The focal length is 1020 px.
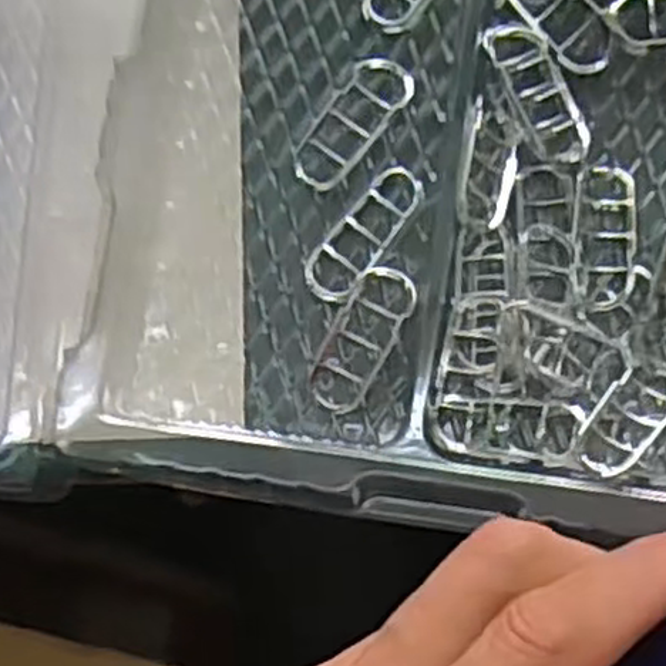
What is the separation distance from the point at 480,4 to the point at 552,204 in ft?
0.240

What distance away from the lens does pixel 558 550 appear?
0.202 m

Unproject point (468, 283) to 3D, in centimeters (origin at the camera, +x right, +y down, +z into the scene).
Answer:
(4.8, -1.6, 35.6)

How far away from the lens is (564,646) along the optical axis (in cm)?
18.1

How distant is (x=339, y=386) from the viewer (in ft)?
1.165

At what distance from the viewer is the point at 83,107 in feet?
1.268

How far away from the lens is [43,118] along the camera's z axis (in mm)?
389

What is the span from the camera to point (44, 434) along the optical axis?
339 mm

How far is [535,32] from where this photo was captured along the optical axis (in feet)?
1.192

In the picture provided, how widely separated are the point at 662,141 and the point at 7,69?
237mm

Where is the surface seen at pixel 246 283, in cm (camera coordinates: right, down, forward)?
(-3.0, -1.6, 37.1)

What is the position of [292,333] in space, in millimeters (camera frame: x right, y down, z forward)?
(-14, 1, 363)

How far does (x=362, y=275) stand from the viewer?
0.356 meters

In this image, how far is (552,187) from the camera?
0.365 metres

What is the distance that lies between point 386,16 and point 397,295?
10.1 cm
